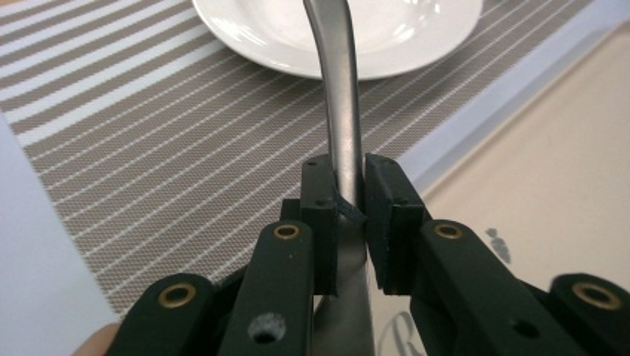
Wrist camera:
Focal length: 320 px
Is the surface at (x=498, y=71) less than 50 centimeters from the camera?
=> yes
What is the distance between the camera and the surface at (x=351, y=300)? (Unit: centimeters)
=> 9 centimeters
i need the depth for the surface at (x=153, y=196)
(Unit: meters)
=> 0.19 meters
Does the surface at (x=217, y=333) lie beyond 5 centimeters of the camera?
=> yes
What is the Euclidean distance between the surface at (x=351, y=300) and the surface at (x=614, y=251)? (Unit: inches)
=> 7 inches
